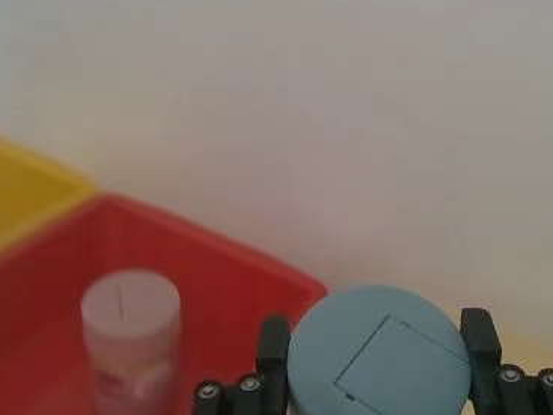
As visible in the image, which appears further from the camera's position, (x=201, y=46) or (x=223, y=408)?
(x=201, y=46)

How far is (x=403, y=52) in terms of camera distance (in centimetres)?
31.2

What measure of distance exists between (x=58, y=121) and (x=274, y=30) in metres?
0.237

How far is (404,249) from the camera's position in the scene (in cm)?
37.3

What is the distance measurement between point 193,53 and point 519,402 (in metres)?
0.324

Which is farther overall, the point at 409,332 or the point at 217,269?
the point at 217,269

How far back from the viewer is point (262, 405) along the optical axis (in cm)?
14.4

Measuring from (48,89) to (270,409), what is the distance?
0.419 meters

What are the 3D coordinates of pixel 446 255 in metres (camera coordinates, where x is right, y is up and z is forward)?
(0.106, -0.030, 0.359)

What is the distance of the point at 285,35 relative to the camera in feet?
1.154

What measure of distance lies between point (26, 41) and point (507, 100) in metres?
0.369

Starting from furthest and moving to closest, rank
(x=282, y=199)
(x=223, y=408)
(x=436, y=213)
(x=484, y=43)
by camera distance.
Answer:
(x=282, y=199) → (x=436, y=213) → (x=484, y=43) → (x=223, y=408)

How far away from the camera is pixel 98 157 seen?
50.2cm

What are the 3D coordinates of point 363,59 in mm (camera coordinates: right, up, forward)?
(49, 83, 328)

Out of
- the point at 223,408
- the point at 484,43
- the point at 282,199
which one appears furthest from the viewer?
the point at 282,199

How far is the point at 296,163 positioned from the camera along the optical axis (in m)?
0.393

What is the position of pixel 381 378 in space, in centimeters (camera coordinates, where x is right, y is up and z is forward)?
(2.6, -4.2, 14.6)

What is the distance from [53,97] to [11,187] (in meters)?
0.083

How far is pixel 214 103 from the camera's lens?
0.411 metres

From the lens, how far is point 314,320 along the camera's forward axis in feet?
0.514

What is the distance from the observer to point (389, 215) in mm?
368

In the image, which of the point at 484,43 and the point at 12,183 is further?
the point at 12,183

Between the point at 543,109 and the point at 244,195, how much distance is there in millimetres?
217
